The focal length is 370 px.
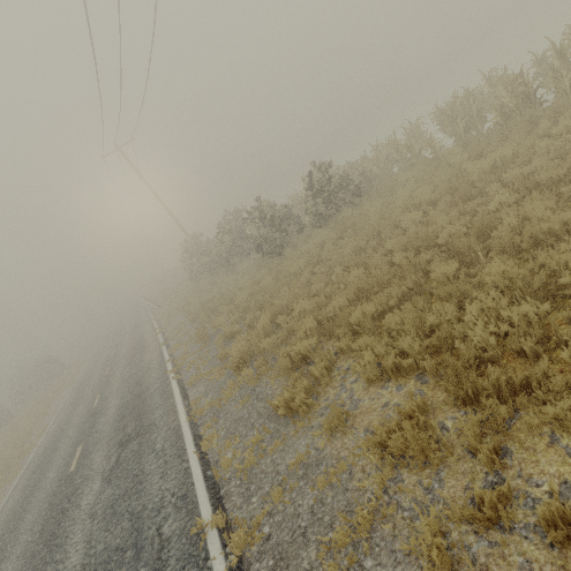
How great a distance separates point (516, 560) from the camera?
111 inches

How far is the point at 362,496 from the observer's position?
425 cm

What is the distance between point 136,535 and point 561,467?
6413 mm

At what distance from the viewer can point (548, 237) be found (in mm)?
5297

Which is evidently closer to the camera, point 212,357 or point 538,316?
point 538,316

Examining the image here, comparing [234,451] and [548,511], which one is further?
[234,451]

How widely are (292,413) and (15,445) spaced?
73.9 ft

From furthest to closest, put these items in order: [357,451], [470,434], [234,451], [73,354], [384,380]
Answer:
[73,354]
[234,451]
[384,380]
[357,451]
[470,434]

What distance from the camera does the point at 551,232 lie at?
554 cm

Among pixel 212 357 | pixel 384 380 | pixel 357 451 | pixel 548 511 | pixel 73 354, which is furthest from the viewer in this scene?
pixel 73 354

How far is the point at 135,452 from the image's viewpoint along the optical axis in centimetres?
940

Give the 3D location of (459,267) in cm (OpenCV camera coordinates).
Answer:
(332, -35, 676)

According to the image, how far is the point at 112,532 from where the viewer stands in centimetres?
693

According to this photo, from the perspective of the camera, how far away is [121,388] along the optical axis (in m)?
16.4

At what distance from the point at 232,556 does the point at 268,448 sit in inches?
68.4

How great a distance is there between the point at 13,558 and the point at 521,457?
1108 centimetres

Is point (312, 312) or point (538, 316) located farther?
point (312, 312)

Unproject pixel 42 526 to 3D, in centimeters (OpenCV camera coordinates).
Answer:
(-579, 579, 934)

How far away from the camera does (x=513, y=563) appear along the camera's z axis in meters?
2.80

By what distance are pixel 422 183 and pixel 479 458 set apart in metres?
10.3

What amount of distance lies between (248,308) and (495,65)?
29893 mm

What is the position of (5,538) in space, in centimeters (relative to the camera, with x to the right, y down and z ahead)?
(-748, 680, 1053)
